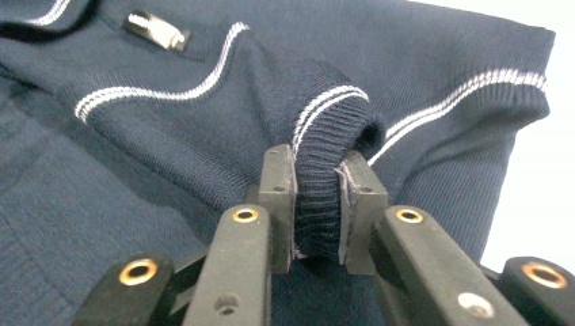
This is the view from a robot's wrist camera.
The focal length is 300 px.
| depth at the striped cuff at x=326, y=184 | 4 in. |
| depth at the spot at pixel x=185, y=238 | 4 in. |
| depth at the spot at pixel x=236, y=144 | 6 in. |
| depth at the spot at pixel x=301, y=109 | 5 in. |
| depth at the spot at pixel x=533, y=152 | 6 in. |
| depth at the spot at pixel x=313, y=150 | 4 in. |
